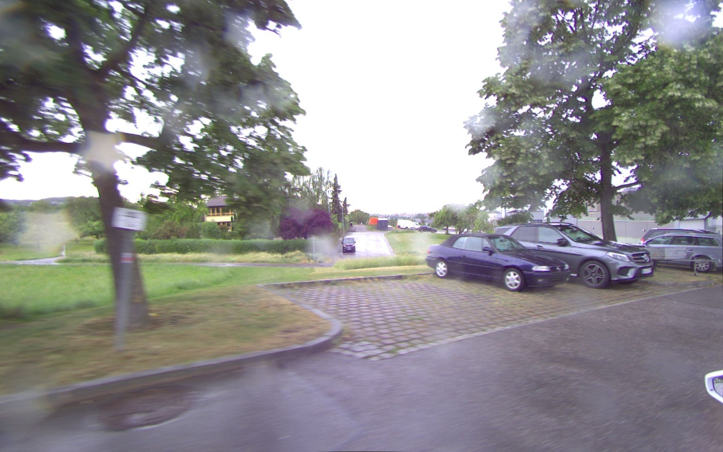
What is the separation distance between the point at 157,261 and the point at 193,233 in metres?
14.8

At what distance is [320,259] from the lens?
3924 cm

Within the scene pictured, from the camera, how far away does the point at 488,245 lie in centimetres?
993

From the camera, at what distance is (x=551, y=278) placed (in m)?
9.16

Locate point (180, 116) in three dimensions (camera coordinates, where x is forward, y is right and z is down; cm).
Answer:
(518, -256, -151)

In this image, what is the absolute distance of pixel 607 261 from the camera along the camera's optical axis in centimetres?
964

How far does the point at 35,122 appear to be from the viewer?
3272 mm

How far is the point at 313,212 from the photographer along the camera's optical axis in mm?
47773

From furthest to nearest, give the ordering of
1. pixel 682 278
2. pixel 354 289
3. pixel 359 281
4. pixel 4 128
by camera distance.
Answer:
pixel 682 278 → pixel 359 281 → pixel 354 289 → pixel 4 128

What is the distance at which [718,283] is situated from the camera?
414 inches

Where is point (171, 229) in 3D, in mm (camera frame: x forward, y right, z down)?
(48577, -25257, 36)

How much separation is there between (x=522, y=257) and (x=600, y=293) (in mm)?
2013

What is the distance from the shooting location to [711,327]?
592 cm

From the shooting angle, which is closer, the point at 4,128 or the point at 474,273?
the point at 4,128

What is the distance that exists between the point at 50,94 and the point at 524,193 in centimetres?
1130

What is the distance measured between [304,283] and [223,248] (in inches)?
1566

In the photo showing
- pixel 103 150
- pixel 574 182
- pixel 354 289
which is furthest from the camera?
pixel 574 182

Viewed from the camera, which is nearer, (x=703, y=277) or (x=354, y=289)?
(x=354, y=289)

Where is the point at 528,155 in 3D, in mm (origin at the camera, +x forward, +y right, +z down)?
(11134, 4937, -2115)

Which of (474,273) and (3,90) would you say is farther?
(474,273)

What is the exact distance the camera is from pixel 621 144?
1006 cm

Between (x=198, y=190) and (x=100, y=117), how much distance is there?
5.11 feet

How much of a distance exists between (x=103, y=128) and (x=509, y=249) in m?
9.03
